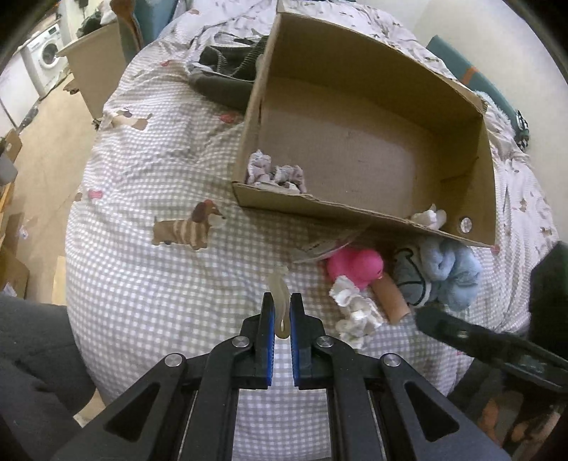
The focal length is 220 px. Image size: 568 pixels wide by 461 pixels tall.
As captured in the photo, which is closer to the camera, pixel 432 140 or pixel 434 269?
pixel 434 269

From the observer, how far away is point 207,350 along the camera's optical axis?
0.137 m

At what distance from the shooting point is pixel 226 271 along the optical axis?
0.173 meters

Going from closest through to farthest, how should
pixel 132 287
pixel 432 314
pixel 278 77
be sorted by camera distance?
pixel 432 314 < pixel 132 287 < pixel 278 77

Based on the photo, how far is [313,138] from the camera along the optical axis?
0.226m

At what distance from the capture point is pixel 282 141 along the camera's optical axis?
0.221 m

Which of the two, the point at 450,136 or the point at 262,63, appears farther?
the point at 450,136

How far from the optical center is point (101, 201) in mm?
175

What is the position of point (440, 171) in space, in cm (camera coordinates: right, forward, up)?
(23.9, 25.5, 10.6)

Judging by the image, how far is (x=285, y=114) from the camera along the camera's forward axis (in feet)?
0.726

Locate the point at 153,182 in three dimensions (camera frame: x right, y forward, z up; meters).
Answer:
(-0.132, 0.192, 0.060)

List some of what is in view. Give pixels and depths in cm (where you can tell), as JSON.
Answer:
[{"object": "checked bedspread", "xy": [142, 284], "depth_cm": 15.5}, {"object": "clear wrapper", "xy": [320, 248]}, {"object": "pale translucent soft strip", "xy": [279, 287], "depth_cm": 12.0}, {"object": "lilac scrunchie", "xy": [273, 172]}, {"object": "open cardboard box", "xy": [472, 149]}]

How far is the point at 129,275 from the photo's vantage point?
0.511ft

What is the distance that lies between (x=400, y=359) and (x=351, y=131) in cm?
25.0

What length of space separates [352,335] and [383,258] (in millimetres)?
99

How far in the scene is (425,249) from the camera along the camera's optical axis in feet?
0.560

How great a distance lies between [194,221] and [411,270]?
0.674ft

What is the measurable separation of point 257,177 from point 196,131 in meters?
0.124
